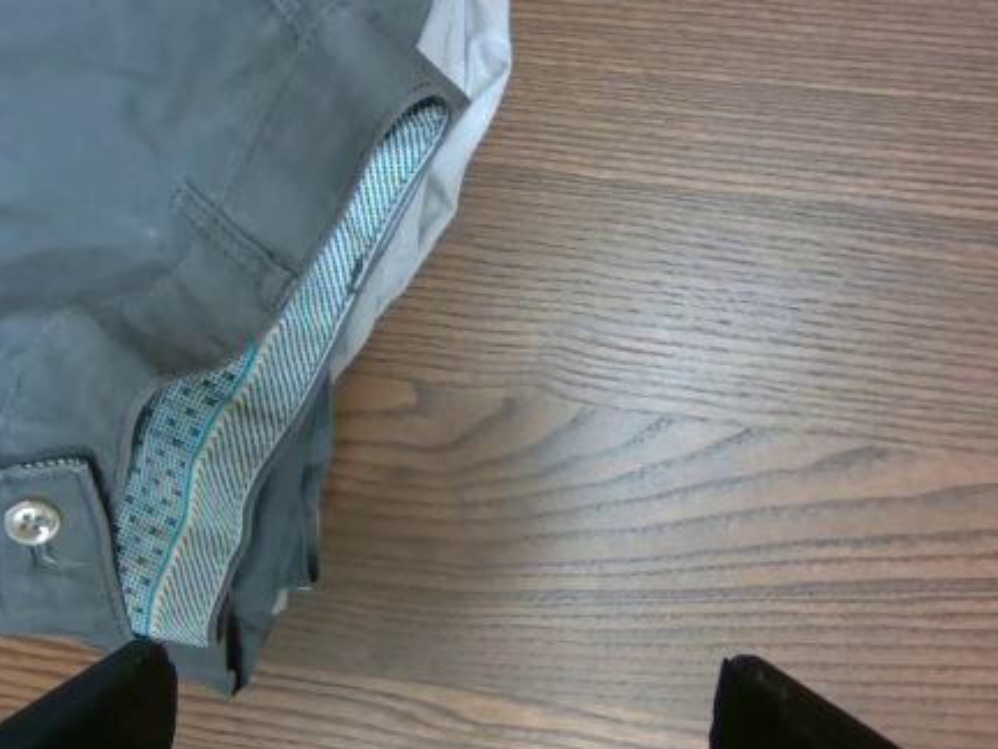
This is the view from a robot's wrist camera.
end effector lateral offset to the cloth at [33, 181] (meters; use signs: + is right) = -0.124
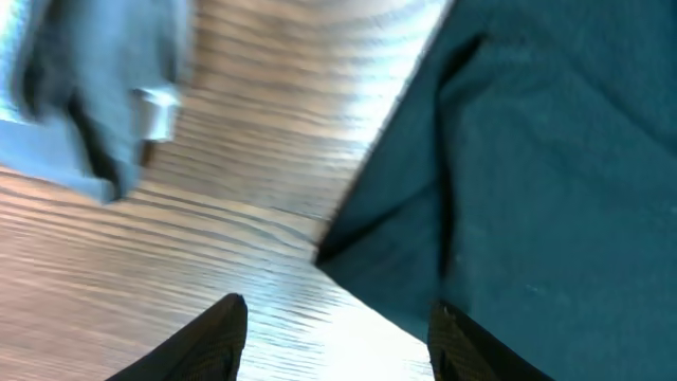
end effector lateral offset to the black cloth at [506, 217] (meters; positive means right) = 0.086
